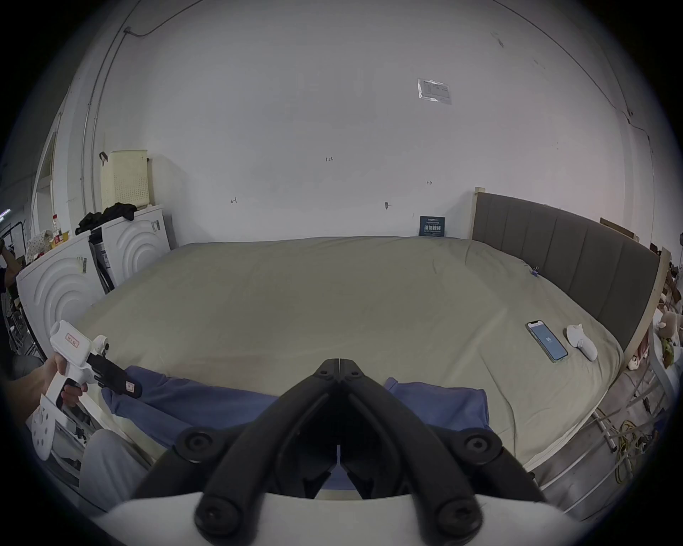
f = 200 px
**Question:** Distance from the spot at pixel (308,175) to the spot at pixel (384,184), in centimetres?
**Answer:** 45.0 cm

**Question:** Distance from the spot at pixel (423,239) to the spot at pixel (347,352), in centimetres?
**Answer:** 92.8 cm

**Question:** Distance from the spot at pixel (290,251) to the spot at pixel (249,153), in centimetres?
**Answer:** 73.1 cm

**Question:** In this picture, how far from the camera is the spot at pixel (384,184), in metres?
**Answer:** 1.108 m

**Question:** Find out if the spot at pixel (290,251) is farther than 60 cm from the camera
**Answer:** Yes

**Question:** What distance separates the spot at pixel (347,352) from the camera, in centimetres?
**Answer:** 37.2 cm

